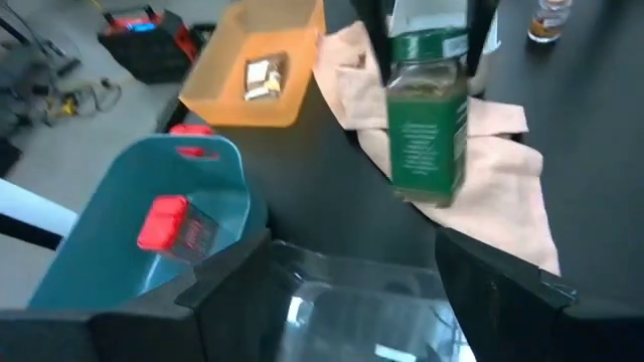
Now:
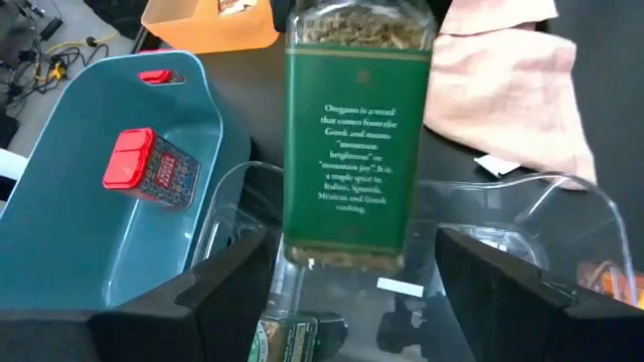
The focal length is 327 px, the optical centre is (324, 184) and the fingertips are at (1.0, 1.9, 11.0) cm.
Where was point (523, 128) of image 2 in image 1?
[502, 221]
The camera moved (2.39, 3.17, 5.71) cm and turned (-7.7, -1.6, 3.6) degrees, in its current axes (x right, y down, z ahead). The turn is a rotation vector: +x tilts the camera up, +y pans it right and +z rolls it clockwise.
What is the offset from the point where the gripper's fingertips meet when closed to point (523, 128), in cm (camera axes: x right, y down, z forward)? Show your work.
In image 1: (502, 221)
Lens distortion: small
With the camera's turn undone = (502, 221) rotated by (7.7, 1.6, -3.6) degrees = (514, 166)
Disparity in y = 166 - 128 = 38 px
Pixels from centre = 166 - 184 = -18 px
Depth = (focal length * move down - pixels from centre * move ahead) / disparity = (327 * 3.17 - (-18) * 5.71) / 38 = (1036.59 - (-102.78)) / 38 = 1139.37 / 38 = 30.0 cm
Right of the camera ~ 18.4 cm
Down from the camera ~ -5.2 cm
Offset = (right, down, depth) - fingertips = (18.4, -5.2, 30.0) - (1.0, 1.9, 11.0) = (17.4, -7.1, 19.0) cm
Would the fingertips close on that exact spot? no
